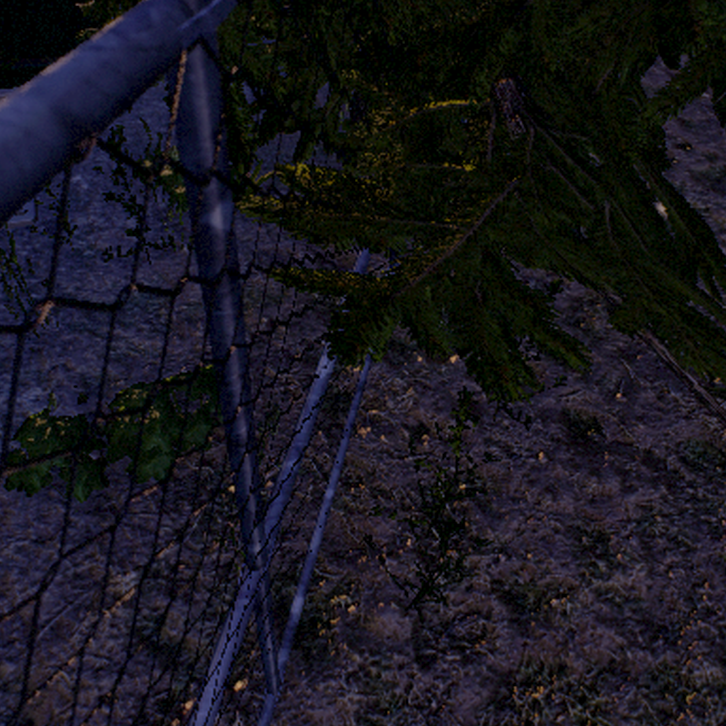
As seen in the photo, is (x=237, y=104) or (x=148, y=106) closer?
(x=237, y=104)

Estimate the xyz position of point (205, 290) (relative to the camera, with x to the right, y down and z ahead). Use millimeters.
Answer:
(-163, -79, 629)

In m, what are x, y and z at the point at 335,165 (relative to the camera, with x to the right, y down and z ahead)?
(-0.18, -1.30, 3.82)

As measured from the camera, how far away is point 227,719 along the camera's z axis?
2064mm

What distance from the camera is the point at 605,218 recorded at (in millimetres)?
1318

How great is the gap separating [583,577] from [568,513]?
0.85 feet

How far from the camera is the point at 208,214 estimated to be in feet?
1.79

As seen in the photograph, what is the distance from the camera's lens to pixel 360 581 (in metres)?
2.35

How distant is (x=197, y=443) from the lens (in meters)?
2.55

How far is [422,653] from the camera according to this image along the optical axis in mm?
2213

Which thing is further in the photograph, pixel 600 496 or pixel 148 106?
pixel 148 106

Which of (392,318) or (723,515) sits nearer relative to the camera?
(392,318)

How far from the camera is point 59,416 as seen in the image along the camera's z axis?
2.60m

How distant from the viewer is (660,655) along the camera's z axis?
2259 millimetres

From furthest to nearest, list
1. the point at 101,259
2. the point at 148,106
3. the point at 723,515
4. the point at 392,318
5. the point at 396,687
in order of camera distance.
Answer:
1. the point at 148,106
2. the point at 101,259
3. the point at 723,515
4. the point at 396,687
5. the point at 392,318

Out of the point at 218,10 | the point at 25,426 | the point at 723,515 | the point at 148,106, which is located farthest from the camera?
the point at 148,106

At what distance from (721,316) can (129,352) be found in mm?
2501

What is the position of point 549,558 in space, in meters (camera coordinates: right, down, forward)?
(0.74, 0.76, 2.45)

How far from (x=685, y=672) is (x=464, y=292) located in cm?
197

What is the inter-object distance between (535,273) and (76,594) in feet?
8.94

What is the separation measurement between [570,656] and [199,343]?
2.06 metres

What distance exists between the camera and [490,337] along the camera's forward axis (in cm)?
95

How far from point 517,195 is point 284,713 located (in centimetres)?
178
